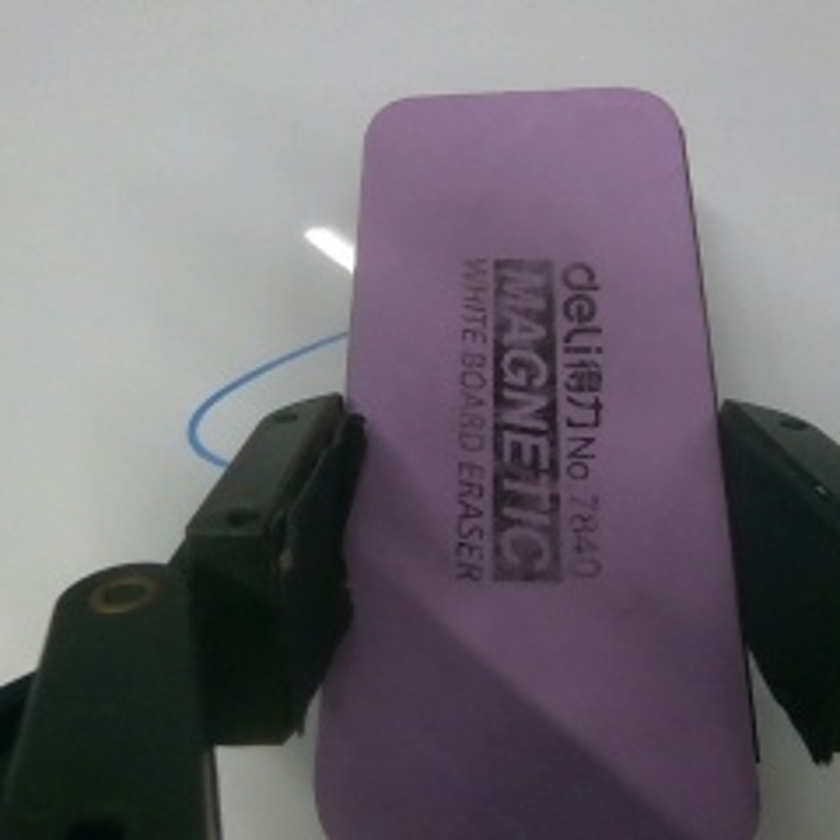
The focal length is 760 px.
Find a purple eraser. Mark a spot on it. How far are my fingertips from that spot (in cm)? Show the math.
Where the fingertips would meet: pixel (514, 463), depth ≈ 11.2 cm
Purple eraser: pixel (533, 698), depth ≈ 7.9 cm
Ahead = object depth - fingertip depth = 7.9 - 11.2 = -3.3 cm
Right of the fingertips ≈ -0.1 cm
Down from the fingertips ≈ 2.3 cm
Distance = √(ahead² + right² + down²) = √((-3.3)² + (-0.1)² + 2.3²) = 4.0 cm
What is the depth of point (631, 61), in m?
0.162
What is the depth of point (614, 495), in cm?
8.5
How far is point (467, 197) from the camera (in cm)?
10.0
